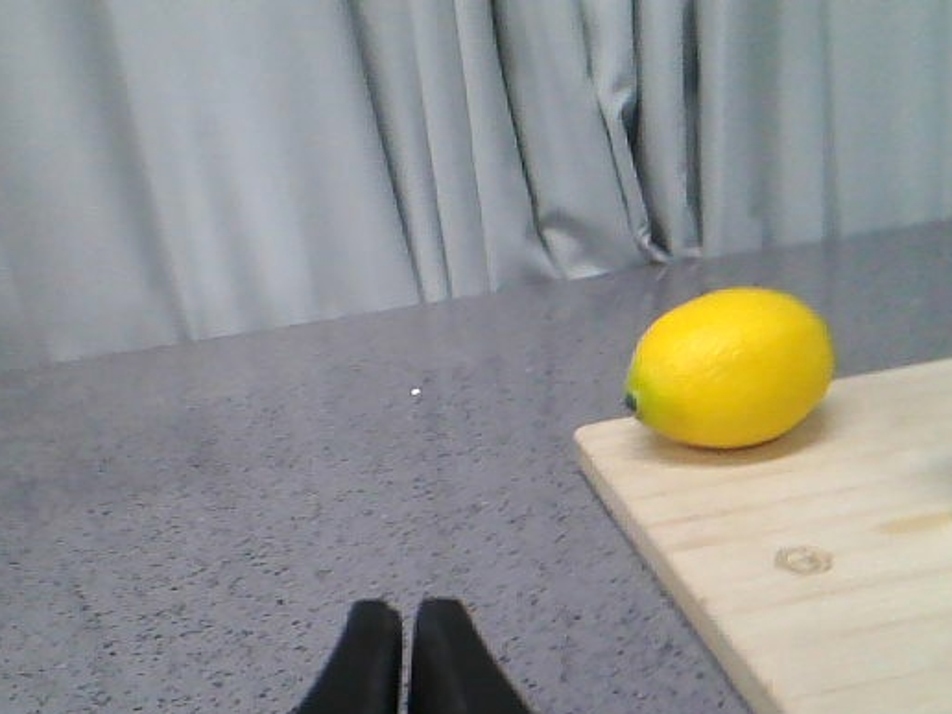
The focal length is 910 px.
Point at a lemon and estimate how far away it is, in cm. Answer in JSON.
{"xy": [729, 368], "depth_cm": 35.3}
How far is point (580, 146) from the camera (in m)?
0.70
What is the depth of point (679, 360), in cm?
36.0
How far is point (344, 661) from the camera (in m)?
0.09
